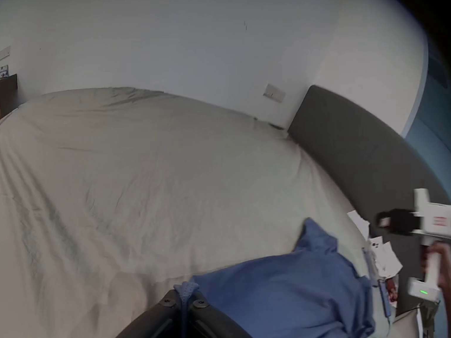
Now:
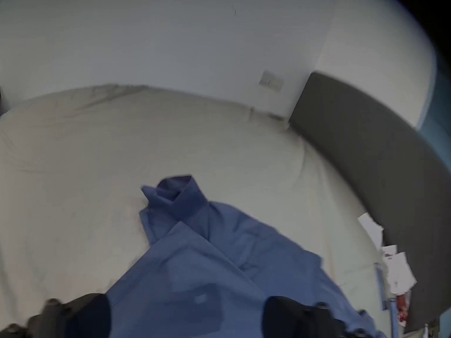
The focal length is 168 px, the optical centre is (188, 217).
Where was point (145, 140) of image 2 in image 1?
[174, 137]
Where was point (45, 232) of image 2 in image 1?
[101, 193]
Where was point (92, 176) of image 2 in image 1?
[137, 157]
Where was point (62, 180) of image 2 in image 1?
[109, 157]
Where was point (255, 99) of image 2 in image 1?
[258, 110]
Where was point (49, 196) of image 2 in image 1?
[100, 168]
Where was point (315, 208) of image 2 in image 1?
[309, 199]
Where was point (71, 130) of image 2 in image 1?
[105, 122]
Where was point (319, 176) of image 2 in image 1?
[313, 177]
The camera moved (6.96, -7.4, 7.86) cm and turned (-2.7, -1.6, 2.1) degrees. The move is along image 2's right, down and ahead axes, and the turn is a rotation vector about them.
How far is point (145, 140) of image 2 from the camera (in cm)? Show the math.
Same point in image 1: (174, 137)
Lens distortion: too large to triangulate
Estimated depth ~ 39.4 cm
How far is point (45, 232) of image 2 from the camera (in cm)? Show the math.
Same point in image 1: (101, 193)
Lens distortion: too large to triangulate
Estimated depth ~ 19.6 cm
